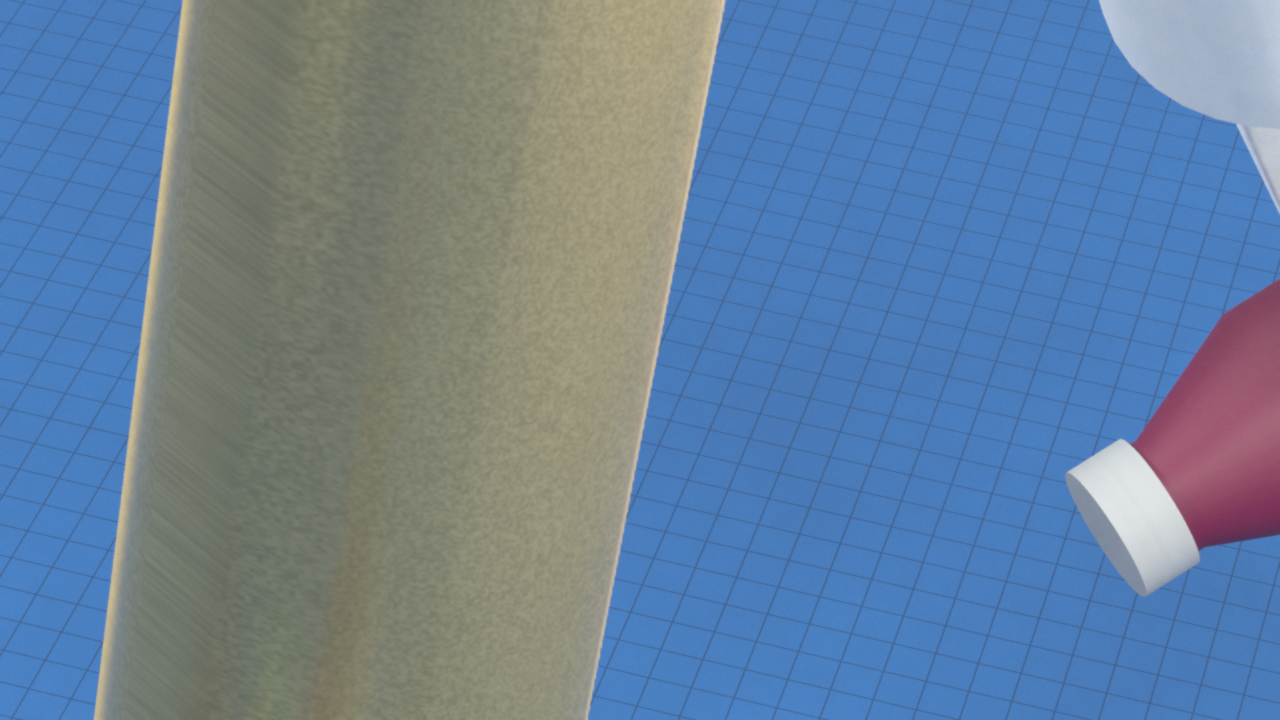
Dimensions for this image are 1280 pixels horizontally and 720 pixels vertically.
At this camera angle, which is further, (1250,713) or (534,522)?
(1250,713)

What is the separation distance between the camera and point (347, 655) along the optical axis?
664mm

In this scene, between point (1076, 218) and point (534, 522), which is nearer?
point (534, 522)

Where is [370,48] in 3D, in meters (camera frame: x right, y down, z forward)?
(-0.035, -0.040, 0.615)

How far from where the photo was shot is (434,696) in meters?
0.67

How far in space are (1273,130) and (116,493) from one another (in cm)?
47.2

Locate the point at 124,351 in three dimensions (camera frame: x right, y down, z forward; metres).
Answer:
(-0.150, -0.002, 1.377)

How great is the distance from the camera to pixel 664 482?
1346 mm

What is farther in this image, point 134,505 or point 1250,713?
point 1250,713

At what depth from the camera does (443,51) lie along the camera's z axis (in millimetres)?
613

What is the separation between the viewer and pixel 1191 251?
4.746ft

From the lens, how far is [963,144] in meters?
1.48

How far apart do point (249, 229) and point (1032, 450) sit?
0.75 metres

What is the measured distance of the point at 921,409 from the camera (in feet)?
4.52

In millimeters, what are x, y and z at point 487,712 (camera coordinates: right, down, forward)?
(-22, 50, 676)

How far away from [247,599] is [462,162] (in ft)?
0.26

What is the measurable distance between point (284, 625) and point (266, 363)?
0.136ft

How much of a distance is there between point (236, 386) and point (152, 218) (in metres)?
0.79

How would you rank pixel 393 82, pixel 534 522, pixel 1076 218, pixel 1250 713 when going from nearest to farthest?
pixel 393 82 → pixel 534 522 → pixel 1250 713 → pixel 1076 218

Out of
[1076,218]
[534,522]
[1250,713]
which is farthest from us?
[1076,218]

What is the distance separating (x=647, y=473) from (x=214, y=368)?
2.298 feet

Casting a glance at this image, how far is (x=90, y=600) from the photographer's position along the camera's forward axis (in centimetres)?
129.3

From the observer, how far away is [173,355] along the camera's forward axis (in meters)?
0.66
